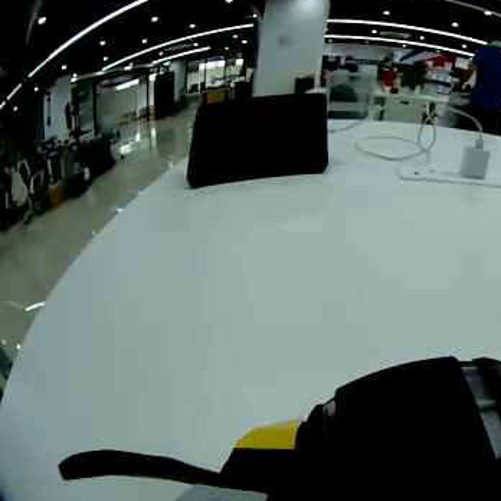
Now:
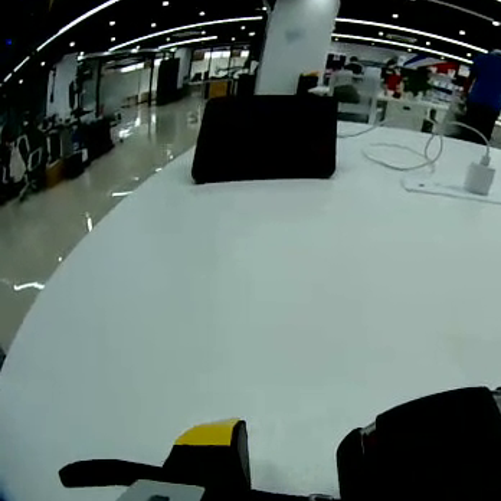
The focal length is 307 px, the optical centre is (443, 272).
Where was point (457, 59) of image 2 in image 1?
[452, 52]
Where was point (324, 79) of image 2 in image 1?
[321, 81]
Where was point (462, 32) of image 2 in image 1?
[455, 24]
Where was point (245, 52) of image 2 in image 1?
[239, 60]
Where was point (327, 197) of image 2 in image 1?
[323, 192]
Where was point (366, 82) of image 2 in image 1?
[362, 80]
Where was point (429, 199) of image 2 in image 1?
[426, 186]
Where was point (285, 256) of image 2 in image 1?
[277, 251]
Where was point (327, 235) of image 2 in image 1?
[319, 227]
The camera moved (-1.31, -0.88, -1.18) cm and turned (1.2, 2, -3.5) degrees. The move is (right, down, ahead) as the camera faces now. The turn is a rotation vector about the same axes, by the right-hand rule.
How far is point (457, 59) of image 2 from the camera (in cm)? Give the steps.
Match in image 1: (452, 52)
Lens distortion: too large to triangulate
Depth ≈ 557.8 cm
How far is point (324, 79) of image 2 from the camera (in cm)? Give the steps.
Match in image 1: (321, 81)
Lens distortion: too large to triangulate
Depth ≈ 431.1 cm
